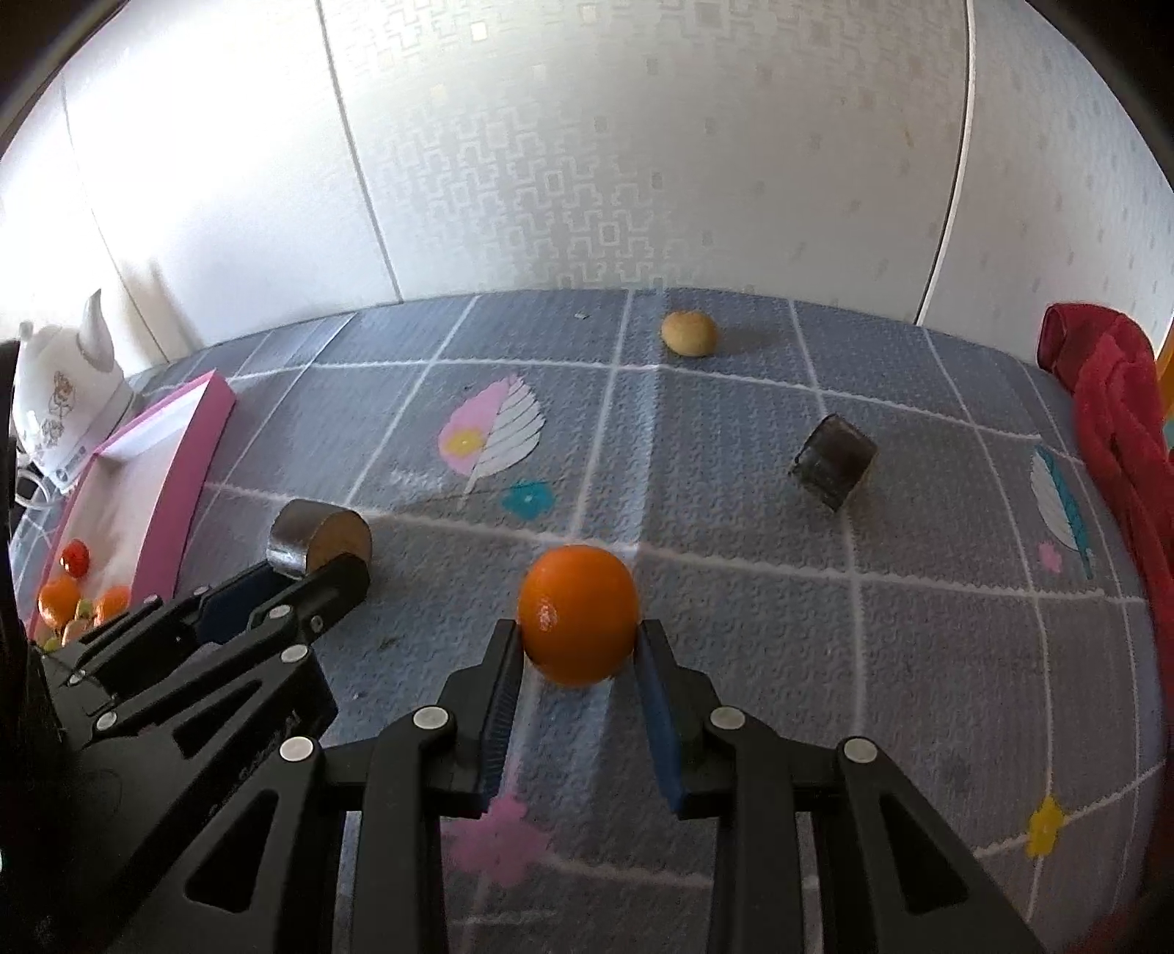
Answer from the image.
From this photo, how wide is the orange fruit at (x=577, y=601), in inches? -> 1.3 inches
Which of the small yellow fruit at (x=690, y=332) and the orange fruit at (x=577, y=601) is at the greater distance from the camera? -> the small yellow fruit
